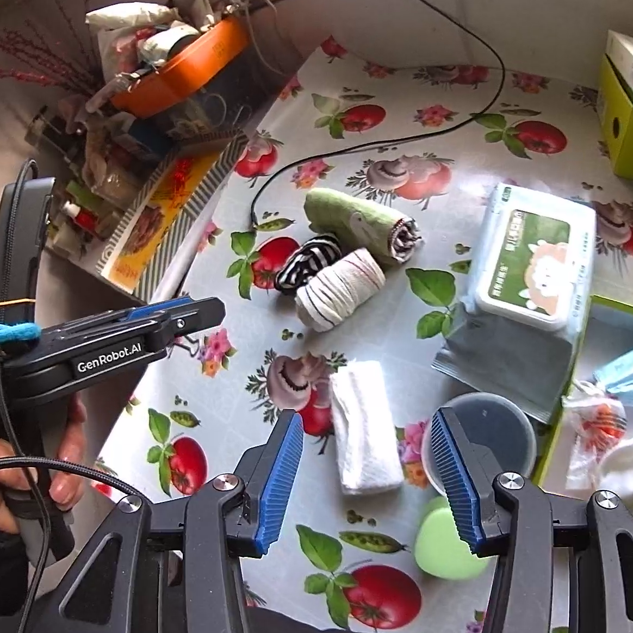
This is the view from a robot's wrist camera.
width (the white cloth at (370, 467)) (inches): 1.8
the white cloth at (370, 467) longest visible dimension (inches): 4.1
